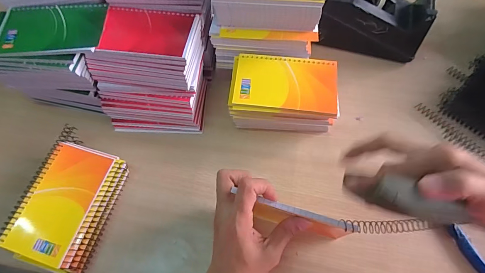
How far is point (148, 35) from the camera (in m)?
0.376
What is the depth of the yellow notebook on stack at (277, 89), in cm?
39.4
